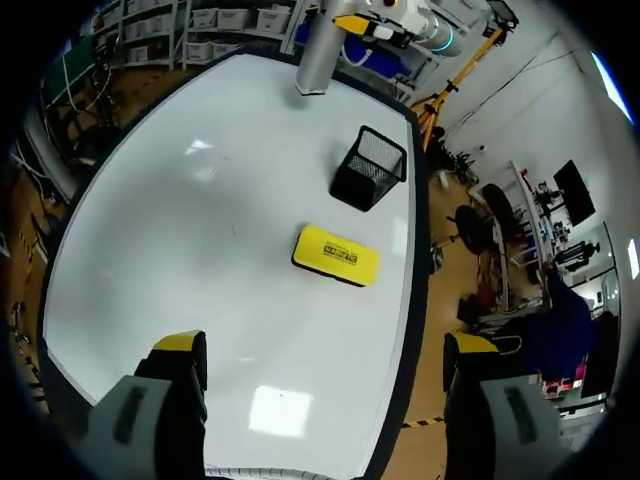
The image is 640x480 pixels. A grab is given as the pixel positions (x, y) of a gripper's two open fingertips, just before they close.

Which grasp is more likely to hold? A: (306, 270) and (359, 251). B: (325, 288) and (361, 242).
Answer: B

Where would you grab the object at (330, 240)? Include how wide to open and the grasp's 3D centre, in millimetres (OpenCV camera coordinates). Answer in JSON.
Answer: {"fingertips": [[328, 290], [340, 232]], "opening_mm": 85, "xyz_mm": [13, 20, 282]}

